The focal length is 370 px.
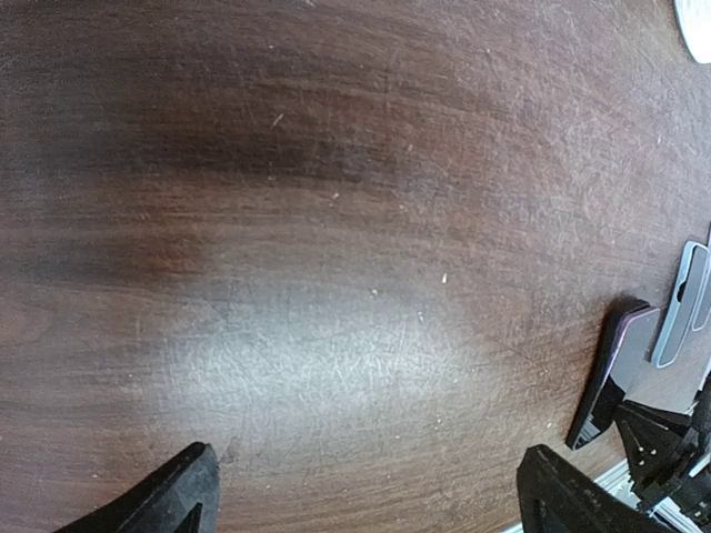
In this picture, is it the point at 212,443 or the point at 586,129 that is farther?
the point at 586,129

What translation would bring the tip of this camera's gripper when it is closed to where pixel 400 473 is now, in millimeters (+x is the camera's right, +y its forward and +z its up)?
(22, 128, -75)

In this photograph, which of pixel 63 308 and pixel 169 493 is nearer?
pixel 169 493

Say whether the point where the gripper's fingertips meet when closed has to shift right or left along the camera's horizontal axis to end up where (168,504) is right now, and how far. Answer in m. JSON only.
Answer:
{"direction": "left", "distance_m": 0.046}

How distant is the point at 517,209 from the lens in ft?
0.636

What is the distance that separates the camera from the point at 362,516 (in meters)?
0.222

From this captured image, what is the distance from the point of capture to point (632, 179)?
0.769 ft

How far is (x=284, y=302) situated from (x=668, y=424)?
0.364m

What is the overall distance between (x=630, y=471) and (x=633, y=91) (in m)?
0.346

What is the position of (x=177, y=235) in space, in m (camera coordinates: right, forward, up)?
(-0.074, 0.133, 0.017)

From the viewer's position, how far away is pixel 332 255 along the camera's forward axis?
0.161m

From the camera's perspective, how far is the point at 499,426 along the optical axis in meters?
0.247

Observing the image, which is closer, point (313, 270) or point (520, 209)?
point (313, 270)

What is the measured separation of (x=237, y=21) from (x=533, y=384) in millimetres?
281

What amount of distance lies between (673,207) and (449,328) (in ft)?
0.936

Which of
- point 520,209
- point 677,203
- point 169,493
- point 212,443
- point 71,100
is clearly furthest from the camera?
point 677,203

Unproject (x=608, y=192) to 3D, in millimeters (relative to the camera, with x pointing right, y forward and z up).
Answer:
(174, 224, 61)

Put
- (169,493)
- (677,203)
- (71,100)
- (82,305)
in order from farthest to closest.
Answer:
1. (677,203)
2. (82,305)
3. (71,100)
4. (169,493)

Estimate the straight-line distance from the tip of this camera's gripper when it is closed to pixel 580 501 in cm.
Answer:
5.5

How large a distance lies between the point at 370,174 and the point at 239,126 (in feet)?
0.193

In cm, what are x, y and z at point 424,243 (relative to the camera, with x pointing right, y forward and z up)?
(2.8, 17.7, 1.6)

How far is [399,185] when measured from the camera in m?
0.163

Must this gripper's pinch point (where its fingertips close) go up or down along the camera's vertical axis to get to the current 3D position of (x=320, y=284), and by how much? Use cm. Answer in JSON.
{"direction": "up", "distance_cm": 5.0}

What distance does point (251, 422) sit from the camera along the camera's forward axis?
169mm

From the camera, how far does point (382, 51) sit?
5.58 inches

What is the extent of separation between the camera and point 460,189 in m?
0.176

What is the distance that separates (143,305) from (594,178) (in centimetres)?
27.0
